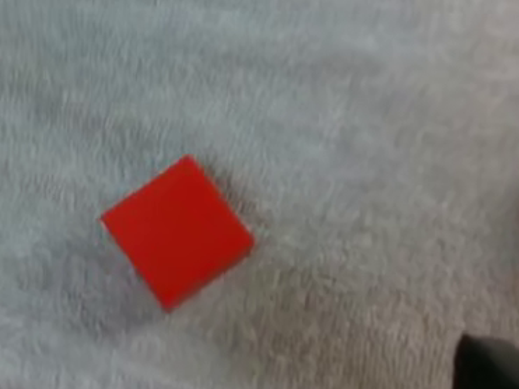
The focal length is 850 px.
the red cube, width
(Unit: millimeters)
37 mm
